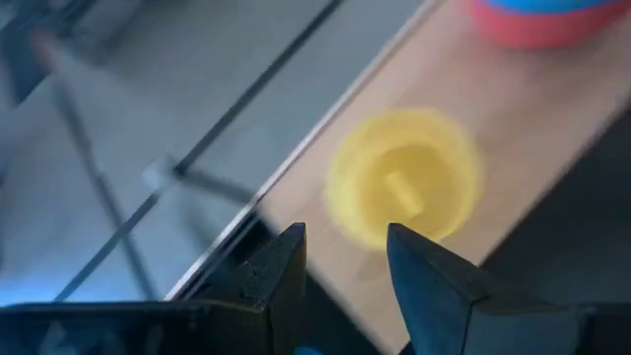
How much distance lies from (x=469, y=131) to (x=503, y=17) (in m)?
0.096

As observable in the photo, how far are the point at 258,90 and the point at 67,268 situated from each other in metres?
1.382

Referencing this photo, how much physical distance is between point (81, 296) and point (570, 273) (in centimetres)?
202.1

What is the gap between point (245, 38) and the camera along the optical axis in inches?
68.08

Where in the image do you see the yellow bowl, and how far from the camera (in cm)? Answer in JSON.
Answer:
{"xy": [404, 186], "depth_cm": 29.9}

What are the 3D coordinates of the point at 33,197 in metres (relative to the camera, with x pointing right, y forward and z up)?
(-1.816, 2.009, -0.108)

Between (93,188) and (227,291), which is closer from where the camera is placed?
(227,291)

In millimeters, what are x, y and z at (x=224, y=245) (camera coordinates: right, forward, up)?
(-112, 378, -76)

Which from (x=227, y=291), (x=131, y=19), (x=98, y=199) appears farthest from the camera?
(x=131, y=19)

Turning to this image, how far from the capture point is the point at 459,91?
0.309 m

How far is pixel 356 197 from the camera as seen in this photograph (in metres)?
0.314

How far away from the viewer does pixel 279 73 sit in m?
1.534

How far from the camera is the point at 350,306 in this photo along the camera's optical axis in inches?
11.06

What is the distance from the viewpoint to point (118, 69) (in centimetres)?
211.2

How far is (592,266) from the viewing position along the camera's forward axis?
0.261 m

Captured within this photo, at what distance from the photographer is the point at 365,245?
295 mm

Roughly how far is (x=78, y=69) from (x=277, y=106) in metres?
1.836
